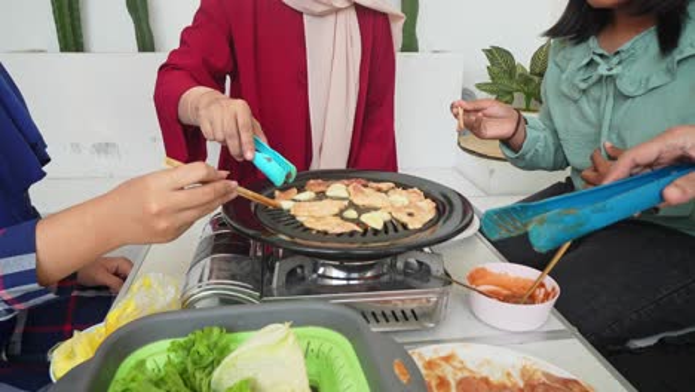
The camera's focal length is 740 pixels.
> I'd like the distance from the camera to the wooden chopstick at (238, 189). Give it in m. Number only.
0.922
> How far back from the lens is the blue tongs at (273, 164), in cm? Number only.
103.0
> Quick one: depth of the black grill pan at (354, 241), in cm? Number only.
93.1
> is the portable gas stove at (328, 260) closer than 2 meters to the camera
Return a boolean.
true
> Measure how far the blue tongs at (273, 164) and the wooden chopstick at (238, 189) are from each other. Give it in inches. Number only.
4.7
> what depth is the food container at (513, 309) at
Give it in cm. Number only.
92.3
